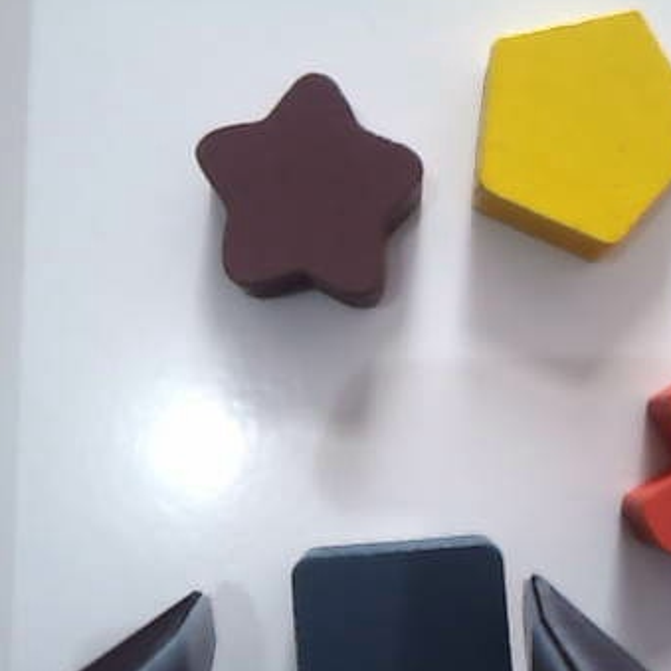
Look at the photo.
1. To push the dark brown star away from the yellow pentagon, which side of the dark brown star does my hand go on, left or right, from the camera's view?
right
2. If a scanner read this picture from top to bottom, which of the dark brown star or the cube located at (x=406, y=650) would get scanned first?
the dark brown star
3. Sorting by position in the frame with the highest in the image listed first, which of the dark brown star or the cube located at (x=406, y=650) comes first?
the dark brown star
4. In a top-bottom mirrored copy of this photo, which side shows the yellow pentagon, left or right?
right
